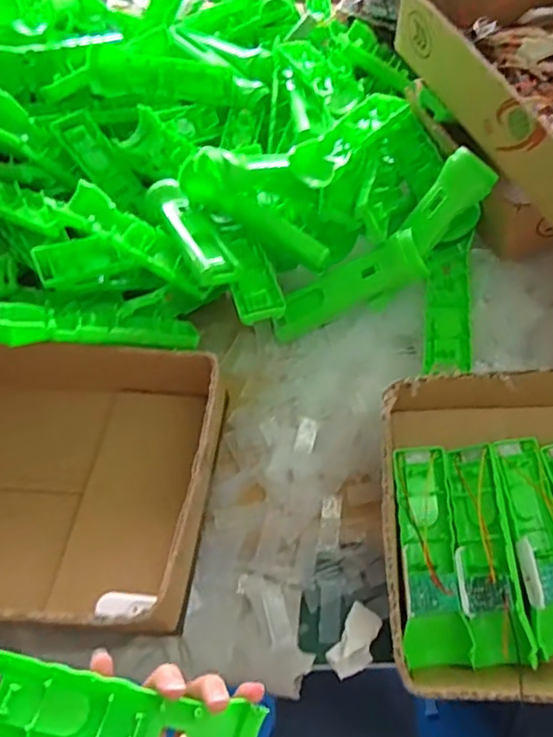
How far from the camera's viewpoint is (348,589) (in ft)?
1.532

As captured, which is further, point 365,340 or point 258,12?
point 258,12

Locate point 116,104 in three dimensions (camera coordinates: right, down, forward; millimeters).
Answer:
(-175, -297, 669)

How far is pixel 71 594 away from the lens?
45.6 cm

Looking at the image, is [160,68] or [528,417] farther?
[160,68]

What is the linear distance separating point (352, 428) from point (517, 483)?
146 mm

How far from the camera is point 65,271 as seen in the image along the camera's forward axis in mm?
553

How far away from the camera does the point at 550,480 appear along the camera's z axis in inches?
17.35

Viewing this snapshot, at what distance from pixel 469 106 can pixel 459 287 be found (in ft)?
0.512

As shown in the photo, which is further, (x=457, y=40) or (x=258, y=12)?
(x=258, y=12)

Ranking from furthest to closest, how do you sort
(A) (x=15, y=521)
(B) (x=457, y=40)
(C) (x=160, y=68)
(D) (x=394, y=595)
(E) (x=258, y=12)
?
(E) (x=258, y=12) → (C) (x=160, y=68) → (A) (x=15, y=521) → (B) (x=457, y=40) → (D) (x=394, y=595)

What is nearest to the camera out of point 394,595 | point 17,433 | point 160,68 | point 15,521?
point 394,595

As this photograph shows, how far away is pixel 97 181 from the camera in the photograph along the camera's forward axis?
25.58 inches

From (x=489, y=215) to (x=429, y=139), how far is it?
10.8 centimetres

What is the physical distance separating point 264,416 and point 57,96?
44.4 centimetres

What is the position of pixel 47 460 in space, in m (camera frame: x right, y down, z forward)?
(-0.192, 0.080, 0.526)

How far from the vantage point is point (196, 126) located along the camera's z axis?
0.707m

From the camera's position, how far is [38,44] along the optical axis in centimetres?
68.2

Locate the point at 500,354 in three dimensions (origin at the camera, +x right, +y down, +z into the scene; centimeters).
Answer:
(20.3, -1.2, 49.5)

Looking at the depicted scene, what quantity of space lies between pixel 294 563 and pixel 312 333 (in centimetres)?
21.5

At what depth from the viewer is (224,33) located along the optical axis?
0.837m

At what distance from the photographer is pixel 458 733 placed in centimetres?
60.2

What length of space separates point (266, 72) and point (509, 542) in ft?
2.117
